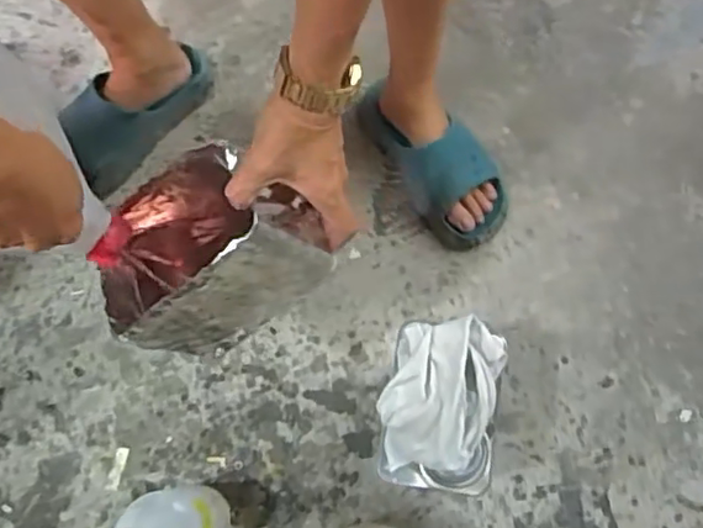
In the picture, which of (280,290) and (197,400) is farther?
(197,400)

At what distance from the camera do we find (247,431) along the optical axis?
88.5cm

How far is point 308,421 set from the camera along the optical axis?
0.885 meters

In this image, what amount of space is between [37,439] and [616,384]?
28.55 inches

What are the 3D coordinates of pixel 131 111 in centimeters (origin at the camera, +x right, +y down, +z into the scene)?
(-27.9, -19.3, 95.2)

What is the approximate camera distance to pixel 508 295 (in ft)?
3.054

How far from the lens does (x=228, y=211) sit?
659 millimetres

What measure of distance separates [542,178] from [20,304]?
702mm

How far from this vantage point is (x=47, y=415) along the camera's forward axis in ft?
2.940

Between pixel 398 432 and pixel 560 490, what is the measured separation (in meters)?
0.327

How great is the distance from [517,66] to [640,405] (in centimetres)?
51.3

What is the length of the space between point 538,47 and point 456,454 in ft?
2.200

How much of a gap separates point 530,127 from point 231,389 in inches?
21.40

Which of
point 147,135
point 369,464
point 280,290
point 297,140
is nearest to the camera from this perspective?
point 297,140

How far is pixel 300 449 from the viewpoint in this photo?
875 mm

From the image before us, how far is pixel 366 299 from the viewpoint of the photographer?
36.79 inches

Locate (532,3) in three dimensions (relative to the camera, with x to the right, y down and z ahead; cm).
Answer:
(27.1, -38.8, 105.4)

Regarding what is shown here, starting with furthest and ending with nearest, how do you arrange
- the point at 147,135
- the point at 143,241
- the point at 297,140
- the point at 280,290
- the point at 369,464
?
the point at 147,135, the point at 369,464, the point at 143,241, the point at 280,290, the point at 297,140

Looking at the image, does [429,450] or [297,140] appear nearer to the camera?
[297,140]

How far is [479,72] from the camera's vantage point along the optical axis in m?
1.066

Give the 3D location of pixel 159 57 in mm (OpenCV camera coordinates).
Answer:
(-241, -261, 946)

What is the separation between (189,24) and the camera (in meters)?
1.044
